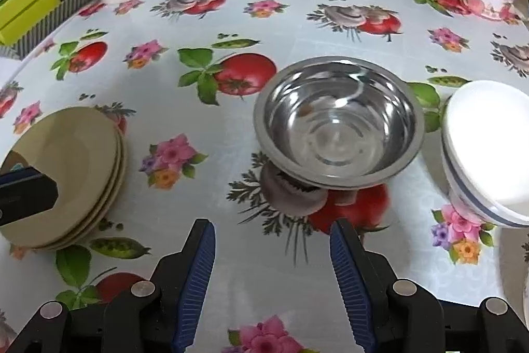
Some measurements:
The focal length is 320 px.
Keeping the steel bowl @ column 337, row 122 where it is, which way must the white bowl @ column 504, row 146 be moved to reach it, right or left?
left

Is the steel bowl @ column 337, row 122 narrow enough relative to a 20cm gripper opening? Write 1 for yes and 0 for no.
1

